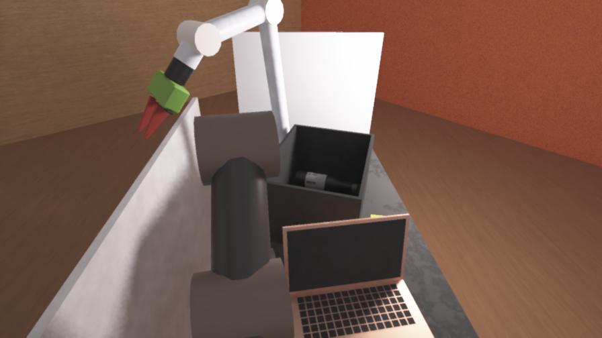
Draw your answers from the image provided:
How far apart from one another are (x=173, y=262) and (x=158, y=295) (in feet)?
0.467

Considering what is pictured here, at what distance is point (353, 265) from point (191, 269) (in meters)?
0.752

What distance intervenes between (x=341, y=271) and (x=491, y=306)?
4.489ft

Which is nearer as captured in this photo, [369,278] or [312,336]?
[312,336]

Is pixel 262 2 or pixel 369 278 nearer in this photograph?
pixel 369 278

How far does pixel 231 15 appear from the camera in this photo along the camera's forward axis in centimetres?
80.7

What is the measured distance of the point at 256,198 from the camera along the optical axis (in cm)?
42.3

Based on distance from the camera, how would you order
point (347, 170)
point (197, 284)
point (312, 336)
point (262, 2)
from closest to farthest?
point (197, 284) < point (312, 336) < point (262, 2) < point (347, 170)

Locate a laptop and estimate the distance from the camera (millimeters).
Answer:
(351, 279), 791 millimeters

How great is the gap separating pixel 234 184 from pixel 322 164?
815mm

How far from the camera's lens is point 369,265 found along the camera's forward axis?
78.6 cm

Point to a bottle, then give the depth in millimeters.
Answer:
(322, 182), 1137 millimeters

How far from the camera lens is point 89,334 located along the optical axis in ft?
1.909

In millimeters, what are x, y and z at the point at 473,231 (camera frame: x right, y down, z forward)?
(1211, 441, 2154)

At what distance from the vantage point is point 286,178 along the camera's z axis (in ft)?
3.743

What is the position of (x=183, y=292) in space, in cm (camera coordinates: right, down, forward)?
(-43.4, 45.9, 113.6)

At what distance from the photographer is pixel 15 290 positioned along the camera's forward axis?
5.593ft

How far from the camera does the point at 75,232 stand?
2.093 m

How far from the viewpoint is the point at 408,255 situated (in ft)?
2.979
